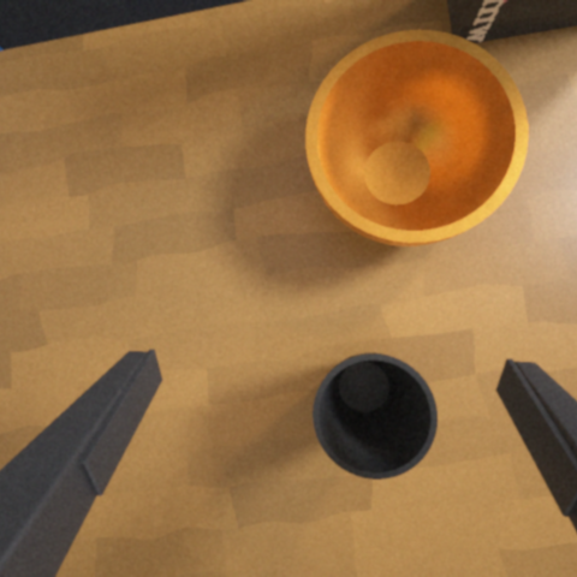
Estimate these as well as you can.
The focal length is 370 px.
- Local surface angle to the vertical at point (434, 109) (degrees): 39°
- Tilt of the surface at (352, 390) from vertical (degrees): 90°
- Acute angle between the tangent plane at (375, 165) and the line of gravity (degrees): 90°
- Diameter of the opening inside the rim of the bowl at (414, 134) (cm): 8.2cm
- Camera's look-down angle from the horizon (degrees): 82°
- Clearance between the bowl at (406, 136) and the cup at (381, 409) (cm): 4.7cm
